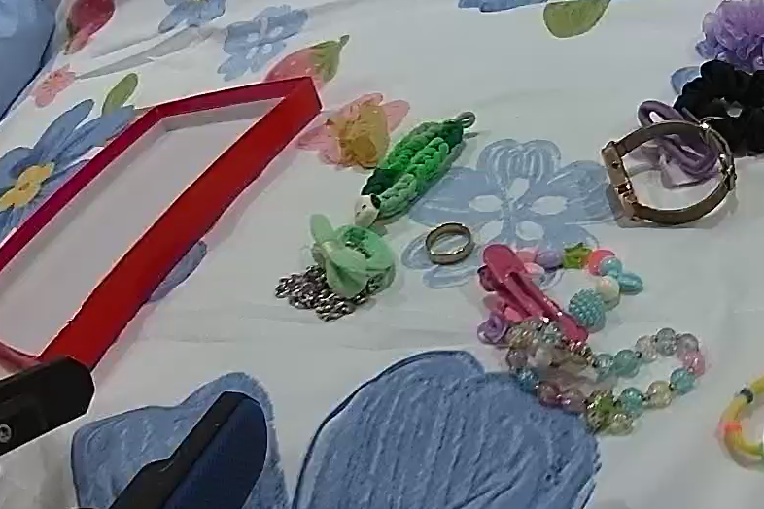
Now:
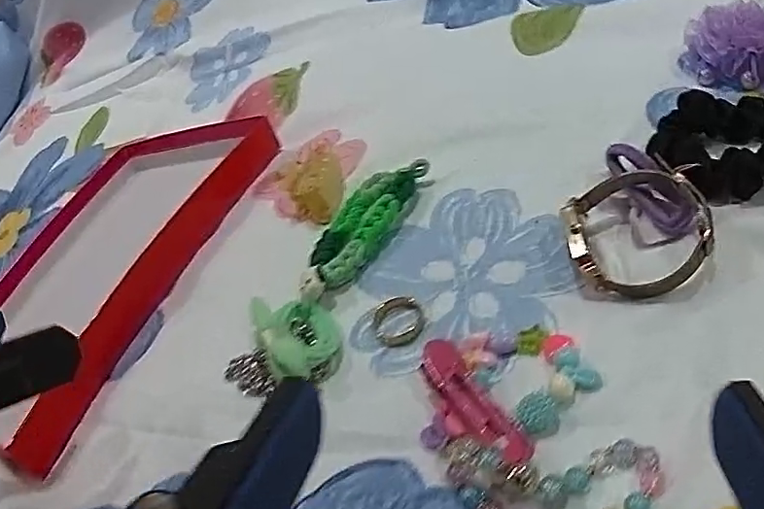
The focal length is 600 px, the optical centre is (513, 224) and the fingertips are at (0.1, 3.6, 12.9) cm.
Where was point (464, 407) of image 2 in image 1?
[522, 300]
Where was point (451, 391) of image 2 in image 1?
[510, 287]
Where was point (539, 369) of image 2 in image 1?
[585, 278]
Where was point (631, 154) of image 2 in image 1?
[661, 109]
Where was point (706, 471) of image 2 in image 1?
[743, 355]
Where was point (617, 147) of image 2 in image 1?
[649, 103]
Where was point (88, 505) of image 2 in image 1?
[127, 407]
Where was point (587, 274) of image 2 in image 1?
[625, 204]
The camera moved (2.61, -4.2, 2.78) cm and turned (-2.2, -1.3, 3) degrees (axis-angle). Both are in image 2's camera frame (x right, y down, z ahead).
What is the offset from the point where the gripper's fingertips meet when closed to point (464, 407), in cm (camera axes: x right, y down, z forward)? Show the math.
In image 1: (522, 300)
Lens distortion: small
Corrected for the turn = (522, 300) rotated by (2.2, 1.3, -3) degrees = (539, 276)
Parallax in y = 276 - 407 = -131 px
Pixels from centre = 276 - 224 = 52 px
Depth = (focal length · move down - pixels from centre · move ahead) / parallax = (600 · (-4.2) - 52 · 2.78) / (-131) = (-2520 - 144.56) / (-131) = -2664.56 / (-131) = 20.3 cm
Right of the camera ≈ -1.7 cm
Down from the camera ≈ 6.4 cm
From the fingertips = (right, down, depth) - fingertips = (-1.7, 6.4, 20.3) - (0.1, 3.6, 12.9) = (-1.8, 2.8, 7.4) cm
Between the fingers? no
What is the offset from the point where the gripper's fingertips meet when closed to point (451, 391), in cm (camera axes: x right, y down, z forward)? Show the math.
In image 1: (510, 287)
Lens distortion: small
Corrected for the turn = (510, 287) rotated by (2.2, 1.3, -3) degrees = (526, 264)
Parallax in y = 264 - 391 = -127 px
Pixels from centre = 264 - 224 = 40 px
Depth = (focal length · move down - pixels from centre · move ahead) / parallax = (600 · (-4.2) - 40 · 2.78) / (-127) = (-2520 - 111.2) / (-127) = -2631.2 / (-127) = 20.7 cm
Right of the camera ≈ -2.2 cm
Down from the camera ≈ 6.0 cm
From the fingertips = (right, down, depth) - fingertips = (-2.2, 6.0, 20.7) - (0.1, 3.6, 12.9) = (-2.3, 2.4, 7.8) cm
Between the fingers? no
